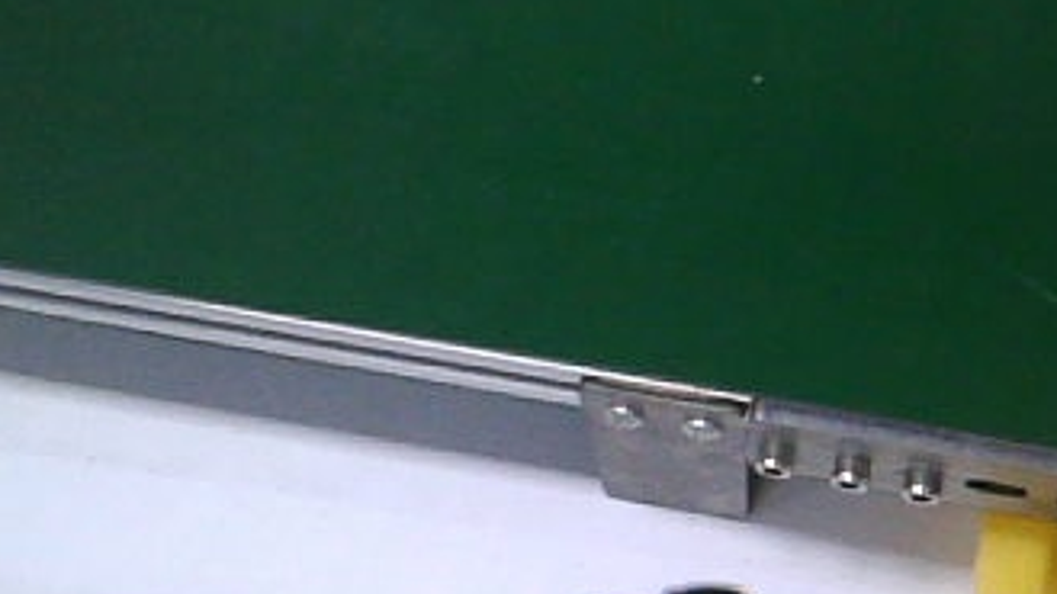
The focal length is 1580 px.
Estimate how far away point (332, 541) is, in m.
0.367
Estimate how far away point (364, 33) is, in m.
0.337
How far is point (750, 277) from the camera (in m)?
0.311
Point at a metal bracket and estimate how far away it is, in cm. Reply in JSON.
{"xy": [666, 441], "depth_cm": 32.2}
